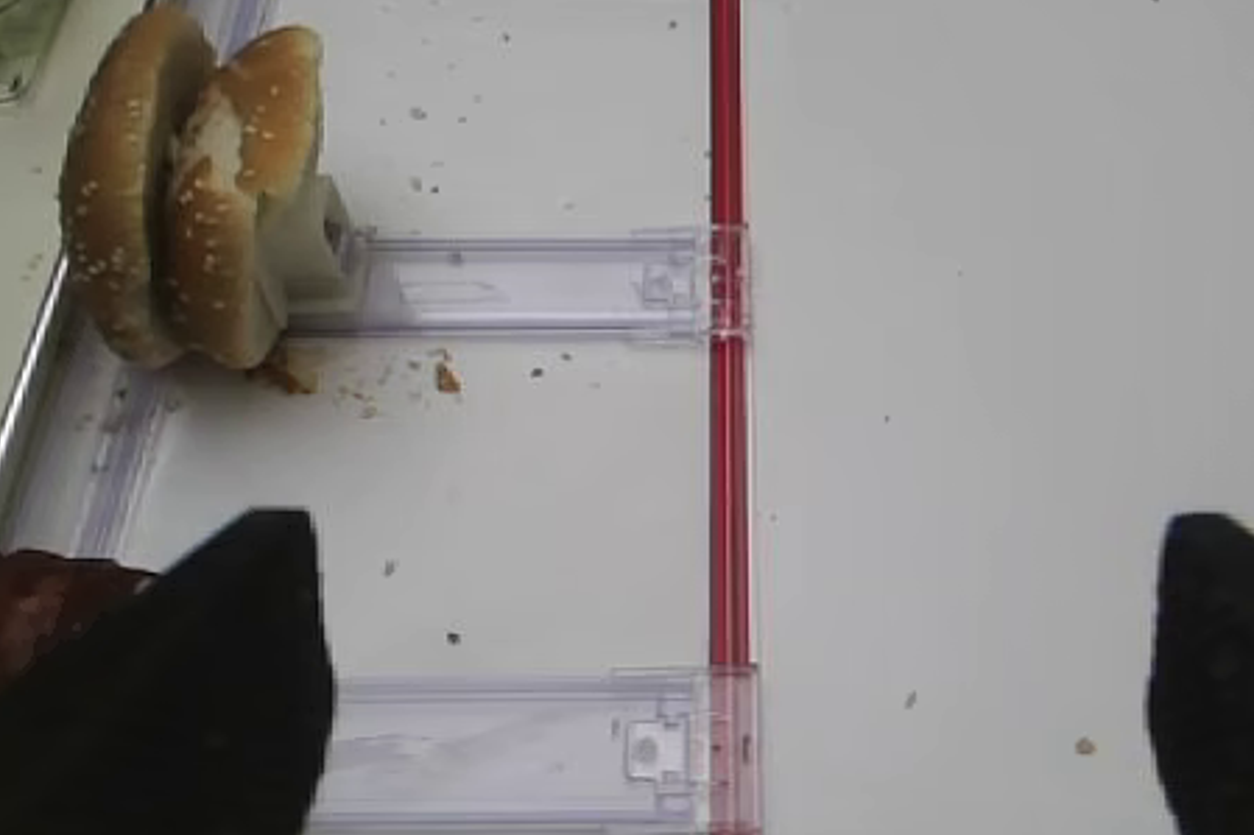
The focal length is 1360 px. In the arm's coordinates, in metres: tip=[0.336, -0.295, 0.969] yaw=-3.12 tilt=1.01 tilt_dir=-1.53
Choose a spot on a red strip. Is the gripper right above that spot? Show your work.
Red strip: at (721, 314)
Spot straight below the gripper: below the picture
Error right in the picture: about -0.012 m
Error up in the picture: about 0.176 m
Picture right, in the arm's axes = (cos(yaw), sin(yaw)) = (cos(-3.12), sin(-3.12)) = (-1.000, -0.022)
Picture up, in the arm's axes = (-sin(yaw), cos(yaw)) = (0.022, -1.000)
Move = error right * picture right + error up * picture up = -0.012 * (-1.000, -0.022) + 0.176 * (0.022, -1.000) = (0.016, -0.176) m
Target = tip + move = (0.336, -0.295) + (0.016, -0.176) = (0.352, -0.471) m
Length of the move = sqrt(0.016^2 + (-0.176)^2) = 0.177 m
Lined up (within 0.02 m)? 0.177 >= 0.02, so no
